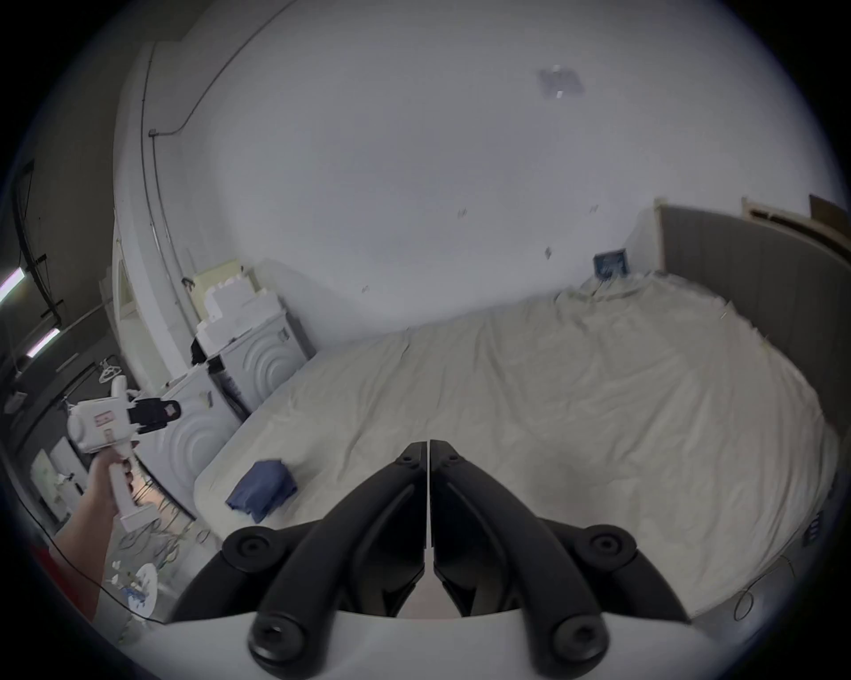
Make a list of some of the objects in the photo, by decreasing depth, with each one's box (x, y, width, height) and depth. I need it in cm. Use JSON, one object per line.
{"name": "white washing machine", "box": [208, 311, 104, 105], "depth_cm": 117.4}
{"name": "white styrofoam block", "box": [204, 276, 51, 44], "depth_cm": 112.4}
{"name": "white styrofoam block", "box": [196, 289, 86, 67], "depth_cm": 103.1}
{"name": "small dark blue box", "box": [593, 249, 36, 31], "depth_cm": 96.5}
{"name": "dark blue folded cloth", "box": [226, 460, 71, 63], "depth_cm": 48.9}

